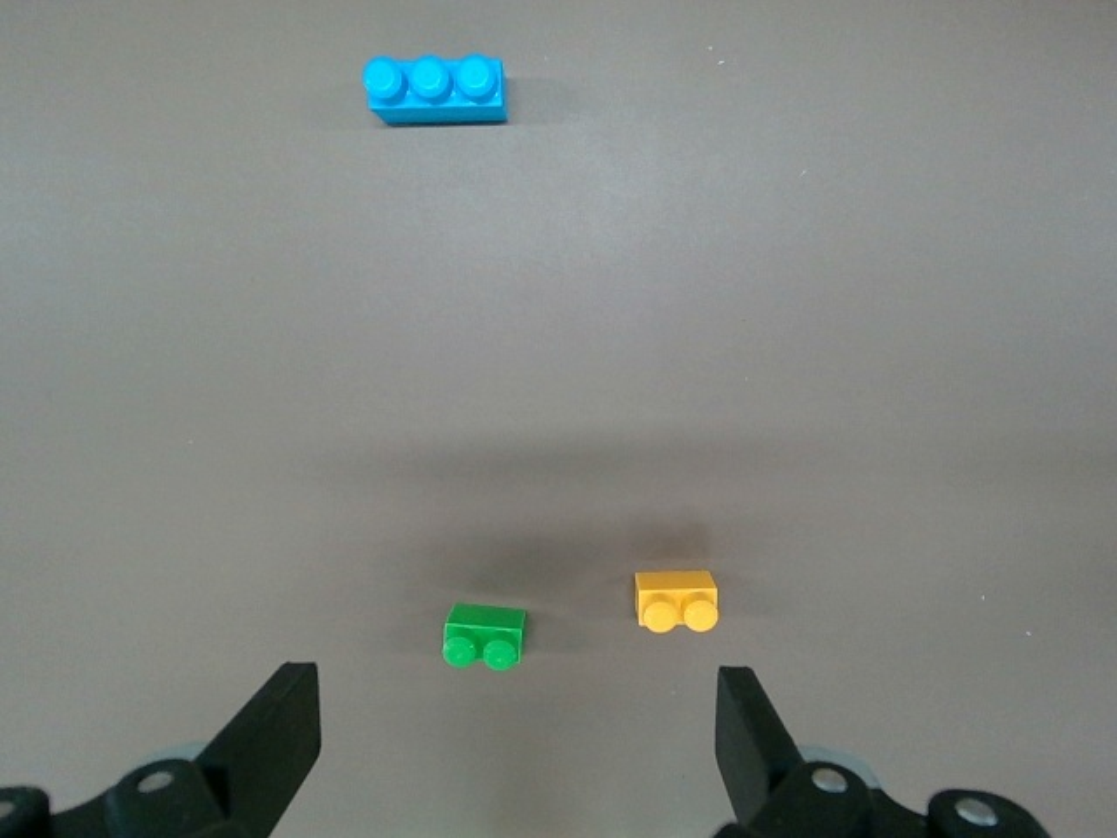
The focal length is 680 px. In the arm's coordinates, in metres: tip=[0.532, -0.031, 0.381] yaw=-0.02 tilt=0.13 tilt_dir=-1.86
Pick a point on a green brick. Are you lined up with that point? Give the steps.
Green brick: at (482, 632)
Spot straight below the gripper: (567, 404)
Gap right in the picture ≈ -0.070 m
Gap up in the picture ≈ -0.175 m
Picture right, in the arm's axes = (cos(yaw), sin(yaw)) = (cos(-0.02), sin(-0.02)) = (1.000, -0.020)
Picture up, in the arm's axes = (-sin(yaw), cos(yaw)) = (0.020, 1.000)
Move = gap right · picture right + gap up · picture up = -0.070 · (1.000, -0.020) + (-0.175) · (0.020, 1.000) = (-0.074, -0.174) m
New position = tip + move = (0.532, -0.031) + (-0.074, -0.174) = (0.458, -0.205) m
Length of the move = √((-0.074)² + (-0.174)²) = 0.189 m
Lined up (within 0.02 m)? 0.189 ≥ 0.02, so no
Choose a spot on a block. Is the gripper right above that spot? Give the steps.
Block: at (424, 91)
Spot straight below the gripper: (567, 404)
Gap right in the picture ≈ -0.091 m
Gap up in the picture ≈ 0.224 m
Picture right, in the arm's axes = (cos(yaw), sin(yaw)) = (cos(-0.02), sin(-0.02)) = (1.000, -0.020)
Picture up, in the arm's axes = (-sin(yaw), cos(yaw)) = (0.020, 1.000)
Move = gap right · picture right + gap up · picture up = -0.091 · (1.000, -0.020) + 0.224 · (0.020, 1.000) = (-0.087, 0.226) m
New position = tip + move = (0.532, -0.031) + (-0.087, 0.226) = (0.445, 0.195) m
Length of the move = √((-0.087)² + 0.226²) = 0.242 m
Lined up (within 0.02 m)? 0.242 ≥ 0.02, so no
